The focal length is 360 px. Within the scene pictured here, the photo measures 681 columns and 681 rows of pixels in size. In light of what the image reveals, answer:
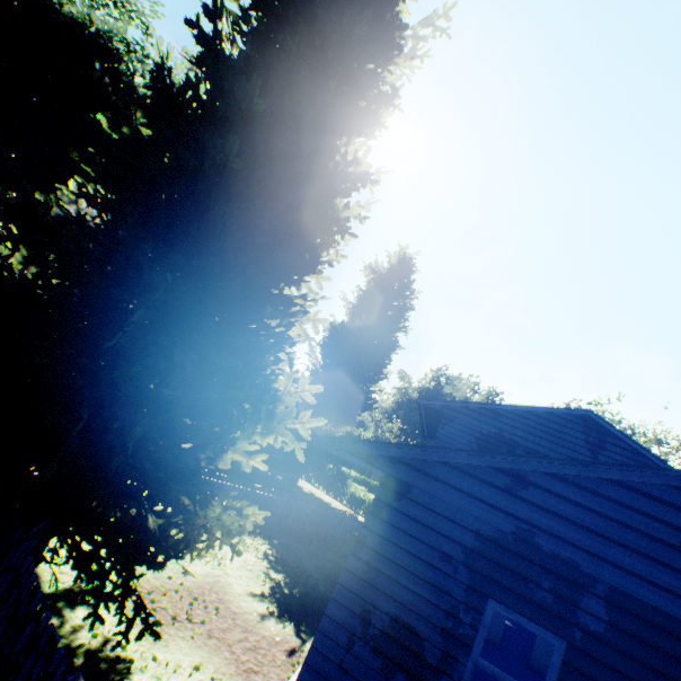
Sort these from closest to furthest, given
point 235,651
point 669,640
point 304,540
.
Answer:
point 669,640 < point 235,651 < point 304,540

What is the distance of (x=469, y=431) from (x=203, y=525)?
12.0 m

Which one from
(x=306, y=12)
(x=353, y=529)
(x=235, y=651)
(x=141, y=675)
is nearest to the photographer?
(x=141, y=675)

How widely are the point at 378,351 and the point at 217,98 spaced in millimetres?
27418

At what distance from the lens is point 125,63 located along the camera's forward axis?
28.8 m

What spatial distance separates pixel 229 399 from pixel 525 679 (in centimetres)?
1250

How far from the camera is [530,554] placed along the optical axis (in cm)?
526

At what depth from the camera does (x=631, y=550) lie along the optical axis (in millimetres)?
5000

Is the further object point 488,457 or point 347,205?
point 347,205

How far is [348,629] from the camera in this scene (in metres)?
5.42

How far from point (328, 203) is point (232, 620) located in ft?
30.9

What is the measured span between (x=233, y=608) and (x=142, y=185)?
940 cm

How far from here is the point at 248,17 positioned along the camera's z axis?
6.81m

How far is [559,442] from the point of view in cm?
1447

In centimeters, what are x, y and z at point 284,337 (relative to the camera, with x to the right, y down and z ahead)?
(-74, -3, 481)

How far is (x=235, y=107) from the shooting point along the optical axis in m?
6.13

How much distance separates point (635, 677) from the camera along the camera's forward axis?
4494 mm

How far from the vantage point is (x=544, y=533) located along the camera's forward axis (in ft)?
17.4

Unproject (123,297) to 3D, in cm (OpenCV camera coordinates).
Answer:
(-333, -66, 561)

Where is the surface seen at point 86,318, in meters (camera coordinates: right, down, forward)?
(-4.14, -0.35, 5.96)

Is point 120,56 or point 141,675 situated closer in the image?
point 141,675

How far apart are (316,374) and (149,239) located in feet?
87.5
